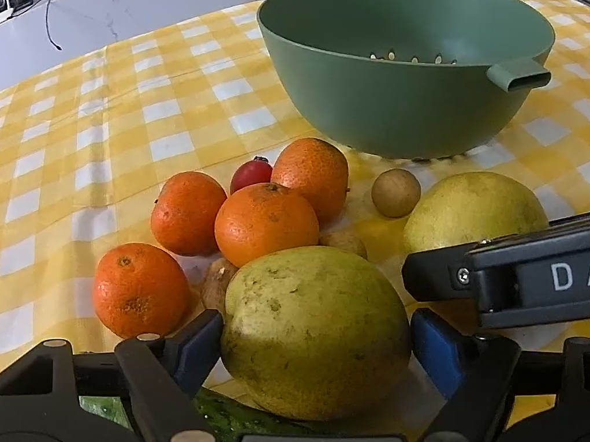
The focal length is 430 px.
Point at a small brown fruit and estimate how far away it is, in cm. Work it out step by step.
Location: (396, 193)
Endpoints: (396, 168), (396, 218)
Size in the image = 218 - 168 = 50 px
Physical size: about 2.7 cm
Depth = focal length * physical size / size in the image = 430 * 2.7 / 50 = 23.2 cm
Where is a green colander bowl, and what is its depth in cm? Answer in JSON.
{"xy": [406, 83], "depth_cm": 19.2}
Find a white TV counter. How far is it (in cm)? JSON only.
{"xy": [118, 3], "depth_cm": 135.0}
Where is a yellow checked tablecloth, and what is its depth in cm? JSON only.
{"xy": [31, 176], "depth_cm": 28.6}
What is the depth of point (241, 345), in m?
0.123
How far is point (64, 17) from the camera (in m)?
1.272
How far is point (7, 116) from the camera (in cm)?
36.3
